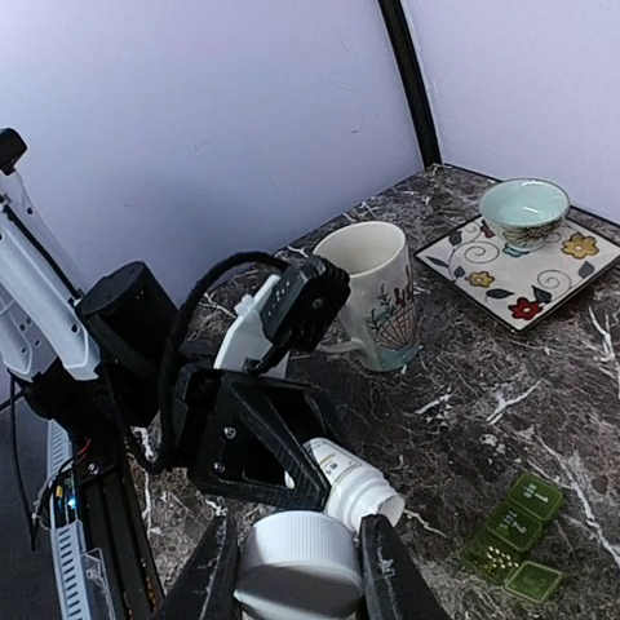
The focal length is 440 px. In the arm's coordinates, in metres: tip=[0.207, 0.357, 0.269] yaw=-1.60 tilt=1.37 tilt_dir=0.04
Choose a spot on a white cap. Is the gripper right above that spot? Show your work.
White cap: pixel (300, 574)
Going straight down, the gripper lands at: (299, 535)
Gap right in the image ≈ 0.004 m
Gap up in the image ≈ -0.014 m
Image right, in the arm's axes = (cos(yaw), sin(yaw)) = (cos(-1.60), sin(-1.60)) = (-0.029, -1.000)
Image up, in the arm's axes = (-sin(yaw), cos(yaw)) = (1.000, -0.029)
Move = gap right · image right + gap up · image up = 0.004 · (-0.029, -1.000) + (-0.014) · (1.000, -0.029) = (-0.014, -0.004) m
Target = tip + move = (0.207, 0.357) + (-0.014, -0.004) = (0.193, 0.353) m
Distance to move = √((-0.014)² + (-0.004)²) = 0.015 m
Lined up (within 0.02 m)? 0.015 < 0.02, so yes
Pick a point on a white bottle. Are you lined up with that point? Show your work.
White bottle: pixel (359, 490)
Going straight down, the gripper lands at: (299, 535)
Gap right in the image ≈ 0.000 m
Gap up in the image ≈ 0.056 m
Image right, in the arm's axes = (cos(yaw), sin(yaw)) = (cos(-1.60), sin(-1.60)) = (-0.029, -1.000)
Image up, in the arm's axes = (-sin(yaw), cos(yaw)) = (1.000, -0.029)
Move = gap right · image right + gap up · image up = 0.000 · (-0.029, -1.000) + 0.056 · (1.000, -0.029) = (0.056, -0.002) m
Target = tip + move = (0.207, 0.357) + (0.056, -0.002) = (0.263, 0.355) m
Distance to move = √(0.056² + (-0.002)²) = 0.056 m
Lined up (within 0.02 m)? 0.056 ≥ 0.02, so no
